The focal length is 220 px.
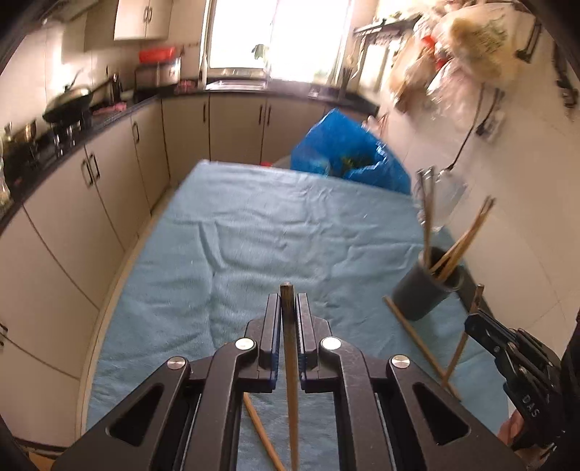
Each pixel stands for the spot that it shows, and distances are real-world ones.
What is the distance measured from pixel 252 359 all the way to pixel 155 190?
5.349ft

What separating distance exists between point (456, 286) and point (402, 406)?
28.3 centimetres

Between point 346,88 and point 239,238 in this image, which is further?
point 346,88

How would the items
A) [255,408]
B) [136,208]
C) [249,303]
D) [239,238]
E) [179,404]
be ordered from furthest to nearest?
[136,208] → [239,238] → [249,303] → [255,408] → [179,404]

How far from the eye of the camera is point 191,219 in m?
0.384

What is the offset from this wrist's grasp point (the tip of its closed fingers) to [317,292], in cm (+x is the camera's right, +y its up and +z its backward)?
(4.4, -3.9, -19.4)

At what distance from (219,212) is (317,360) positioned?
1.231 feet

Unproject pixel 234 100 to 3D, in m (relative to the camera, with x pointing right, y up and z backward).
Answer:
(-0.333, 0.882, -1.148)

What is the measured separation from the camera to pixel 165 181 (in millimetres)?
1494

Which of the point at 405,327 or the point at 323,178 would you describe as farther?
the point at 323,178

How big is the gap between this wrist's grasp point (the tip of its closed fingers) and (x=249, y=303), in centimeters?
17.9

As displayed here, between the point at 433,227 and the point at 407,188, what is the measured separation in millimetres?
292

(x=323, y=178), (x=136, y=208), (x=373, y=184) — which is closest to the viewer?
(x=323, y=178)

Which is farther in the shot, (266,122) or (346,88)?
(346,88)

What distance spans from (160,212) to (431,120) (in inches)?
66.97

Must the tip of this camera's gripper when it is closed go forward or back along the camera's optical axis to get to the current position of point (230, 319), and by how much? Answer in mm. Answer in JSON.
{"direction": "forward", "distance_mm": 142}

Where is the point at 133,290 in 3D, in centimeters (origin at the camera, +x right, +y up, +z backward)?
(-22.7, -7.1, -26.6)

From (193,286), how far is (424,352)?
365 mm

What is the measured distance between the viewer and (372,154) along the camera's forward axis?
2.440 ft

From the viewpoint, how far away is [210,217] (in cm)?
39.7

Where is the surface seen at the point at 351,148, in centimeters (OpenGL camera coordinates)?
(24.0, 35.6, -76.7)

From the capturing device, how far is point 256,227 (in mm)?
399

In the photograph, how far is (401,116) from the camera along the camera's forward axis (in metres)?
0.913

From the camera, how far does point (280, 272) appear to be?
33.9 centimetres

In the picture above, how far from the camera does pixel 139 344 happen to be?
216 mm

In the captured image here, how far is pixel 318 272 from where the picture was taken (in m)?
0.351

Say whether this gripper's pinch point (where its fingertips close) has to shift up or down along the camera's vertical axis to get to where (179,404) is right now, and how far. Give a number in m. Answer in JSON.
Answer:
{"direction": "down", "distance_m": 0.019}
